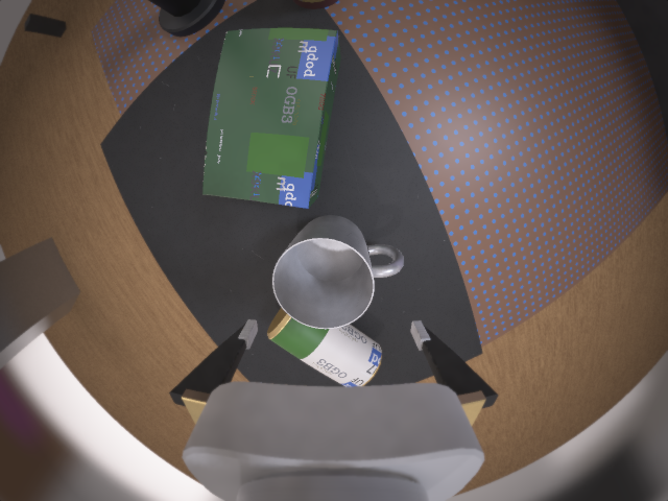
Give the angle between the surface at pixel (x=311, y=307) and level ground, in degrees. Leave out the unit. 89
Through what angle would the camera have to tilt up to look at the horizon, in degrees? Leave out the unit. 70
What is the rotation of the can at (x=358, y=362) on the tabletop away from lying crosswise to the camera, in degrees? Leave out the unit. 40
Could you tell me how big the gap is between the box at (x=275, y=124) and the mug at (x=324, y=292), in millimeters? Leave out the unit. 18
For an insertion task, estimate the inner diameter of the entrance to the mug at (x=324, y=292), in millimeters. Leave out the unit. 77
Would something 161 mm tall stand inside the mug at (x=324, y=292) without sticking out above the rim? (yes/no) No.
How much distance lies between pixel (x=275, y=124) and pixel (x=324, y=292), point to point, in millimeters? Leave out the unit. 167
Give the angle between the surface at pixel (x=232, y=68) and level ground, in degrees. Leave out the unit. 0
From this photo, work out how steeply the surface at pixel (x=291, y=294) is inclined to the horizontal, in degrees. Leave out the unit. 90
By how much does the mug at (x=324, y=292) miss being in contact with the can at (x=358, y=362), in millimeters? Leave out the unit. 9
